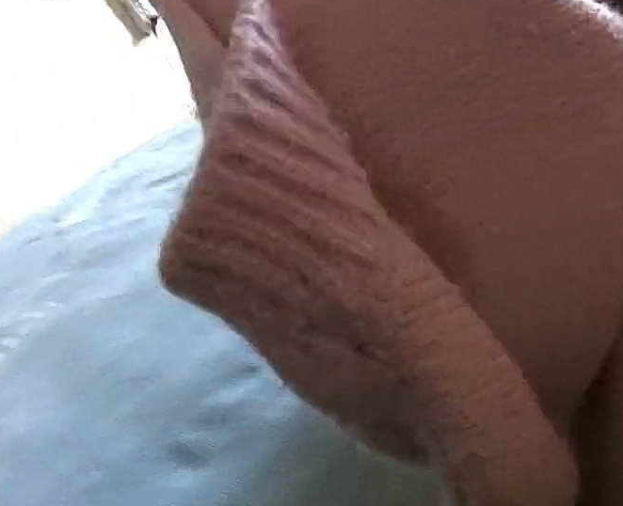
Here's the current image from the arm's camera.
Operator: Is the surface at (165,52) nearer the camera than the surface at (73,301), or is it the reverse?
Robot: The surface at (73,301)
Operator: need distance the surface at (181,466) to the surface at (69,231)
No need to be exact.
Robot: Roughly 25 inches
Operator: Tell me the distance between the surface at (238,483) and the surface at (73,301). No need to be exact.
Robot: Roughly 14 inches
Operator: Has the surface at (87,153) got more than 30 inches of space between it and the camera? Reply YES or NO.
Robot: YES
Operator: So how far is the surface at (87,153) from the surface at (165,52)? No need to be exact.
Robot: Roughly 16 inches
Operator: What distance separates the surface at (85,314) from the camera? No need to be exact.
Robot: Roughly 20 inches
Operator: How far from the camera would you say the surface at (69,231) is? No need to be exact.
Robot: Roughly 33 inches
Operator: Compute the depth of the surface at (181,466) in camera coordinates. No need to be exact.
Robot: Roughly 10 inches
